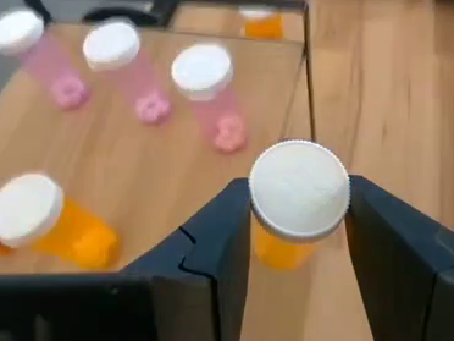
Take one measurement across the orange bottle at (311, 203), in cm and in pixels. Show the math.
Real size ~ 2.2 cm
Edges: (252, 206), (349, 202)
Size in the image = sqrt((349 - 252)**2 + (206 - 202)**2) = 97 px
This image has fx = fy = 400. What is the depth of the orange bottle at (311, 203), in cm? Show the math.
Depth = focal length * real size / size in the image = 400 * 2.2 / 97 = 9.1 cm
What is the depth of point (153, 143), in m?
0.23
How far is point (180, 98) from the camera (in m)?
0.24
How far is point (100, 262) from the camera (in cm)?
18.9
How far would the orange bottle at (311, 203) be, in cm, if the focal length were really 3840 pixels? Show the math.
Depth = focal length * real size / size in the image = 3840 * 2.2 / 97 = 87.1 cm
